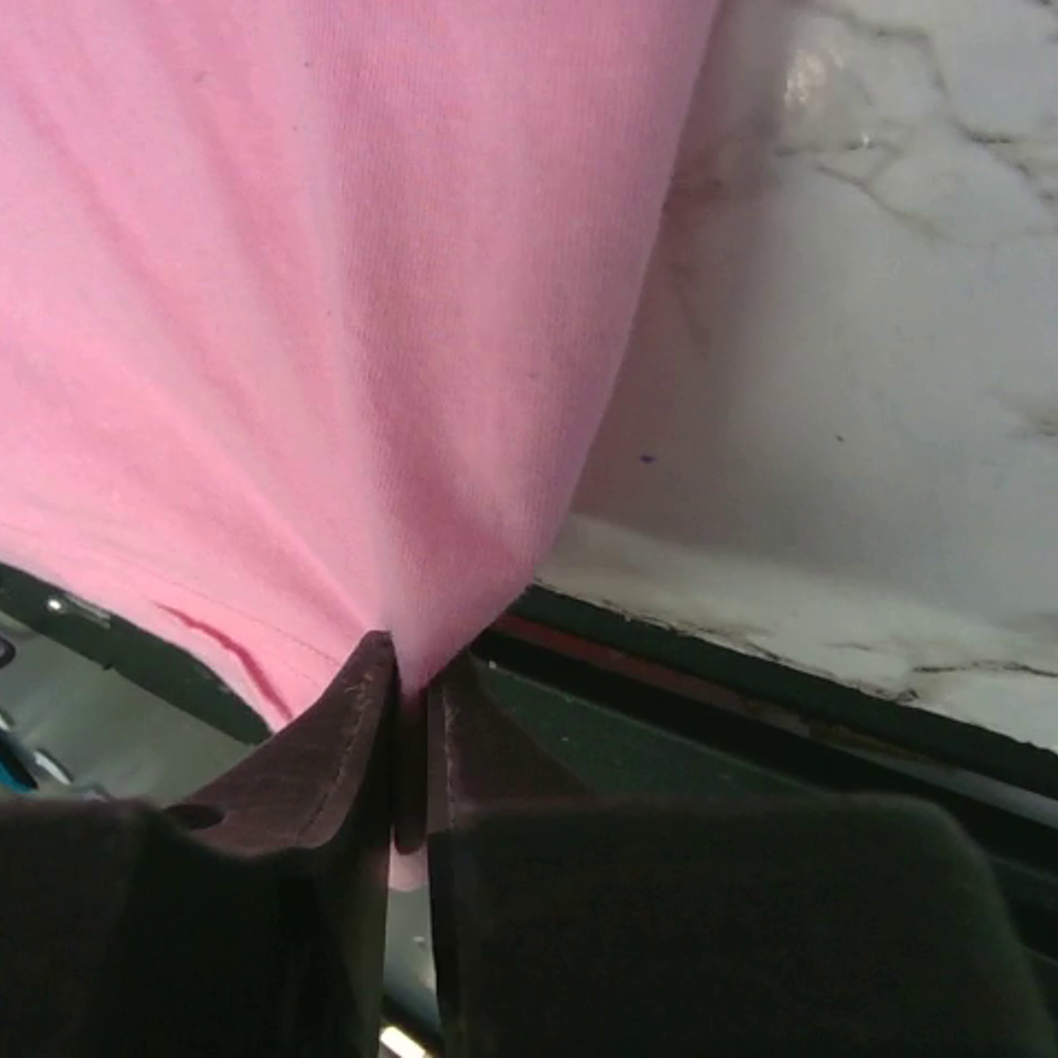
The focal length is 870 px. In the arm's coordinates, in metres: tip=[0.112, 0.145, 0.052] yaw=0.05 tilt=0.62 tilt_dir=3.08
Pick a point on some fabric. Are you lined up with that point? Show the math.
Fabric: pixel (181, 287)
Going straight down, the gripper lands at: (536, 512)
Gap right in the image ~ -0.080 m
Gap up in the image ~ 0.030 m
Image right, in the arm's axes = (cos(yaw), sin(yaw)) = (cos(0.05), sin(0.05)) = (0.999, 0.050)
Image up, in the arm's axes = (-sin(yaw), cos(yaw)) = (-0.050, 0.999)
Move = gap right * image right + gap up * image up = -0.080 * (0.999, 0.050) + 0.030 * (-0.050, 0.999) = (-0.081, 0.026) m
New position = tip + move = (0.112, 0.145) + (-0.081, 0.026) = (0.031, 0.171) m
Length of the move = sqrt((-0.081)**2 + 0.026**2) = 0.085 m
Lined up (within 0.02 m)? 0.085 >= 0.02, so no
